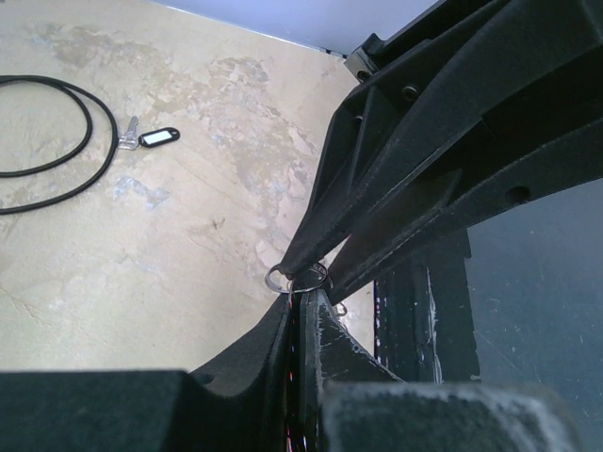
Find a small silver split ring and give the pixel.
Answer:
[297,279]

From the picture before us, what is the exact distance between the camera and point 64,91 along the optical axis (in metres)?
0.487

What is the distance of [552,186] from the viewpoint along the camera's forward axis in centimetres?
12.4

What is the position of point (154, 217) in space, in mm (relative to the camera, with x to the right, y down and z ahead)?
(-150, -9, 426)

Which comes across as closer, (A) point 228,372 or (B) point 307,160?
(A) point 228,372

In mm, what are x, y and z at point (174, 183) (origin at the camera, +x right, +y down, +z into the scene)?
(-139, -47, 454)

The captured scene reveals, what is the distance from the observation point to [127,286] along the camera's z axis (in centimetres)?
38.0

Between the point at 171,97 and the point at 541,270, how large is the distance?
1.719 ft

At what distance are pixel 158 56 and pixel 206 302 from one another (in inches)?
14.35

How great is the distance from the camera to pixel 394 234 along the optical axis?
5.50 inches

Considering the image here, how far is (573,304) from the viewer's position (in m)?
0.483

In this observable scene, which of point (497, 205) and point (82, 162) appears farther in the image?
point (82, 162)

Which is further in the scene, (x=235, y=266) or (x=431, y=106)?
(x=235, y=266)

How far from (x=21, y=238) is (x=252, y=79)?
35.0 cm

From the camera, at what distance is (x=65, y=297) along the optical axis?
0.364 m

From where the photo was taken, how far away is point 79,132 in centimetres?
46.3

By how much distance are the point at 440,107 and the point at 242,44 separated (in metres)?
0.573

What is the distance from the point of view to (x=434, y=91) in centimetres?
11.5
